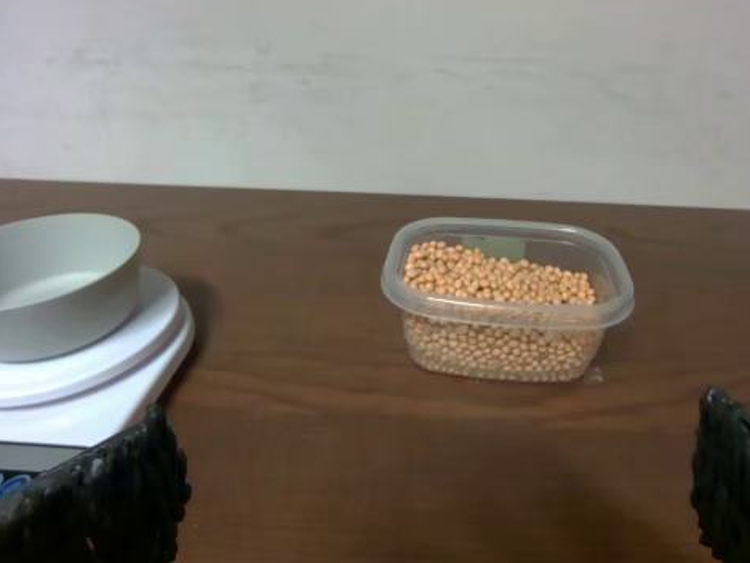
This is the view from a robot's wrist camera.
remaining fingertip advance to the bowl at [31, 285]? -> 9.8 in
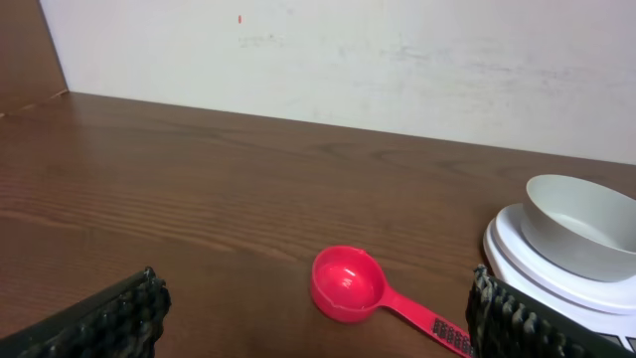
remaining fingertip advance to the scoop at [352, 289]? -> 5.8 in
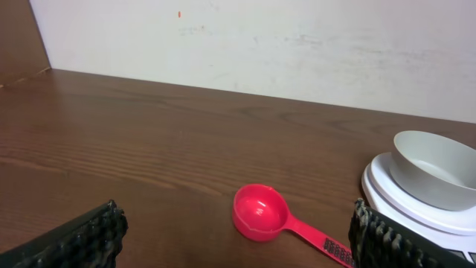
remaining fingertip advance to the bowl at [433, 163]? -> 8.8 in
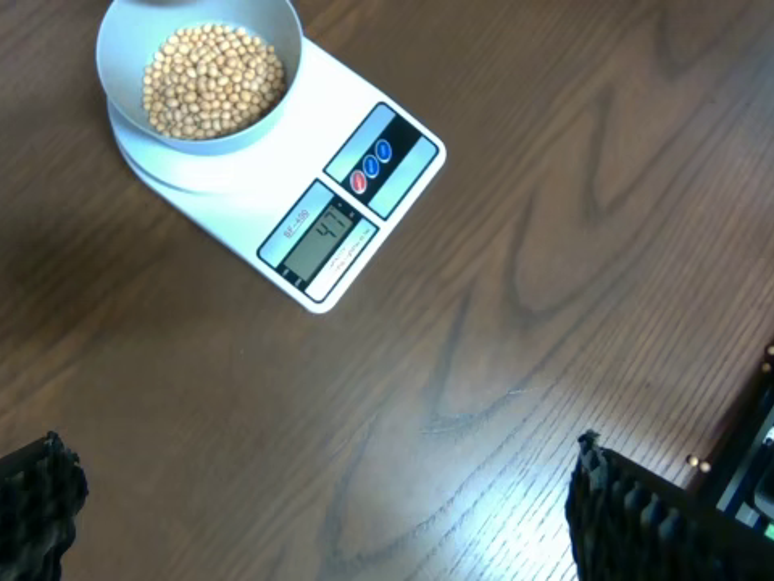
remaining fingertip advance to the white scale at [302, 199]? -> 10.8 in
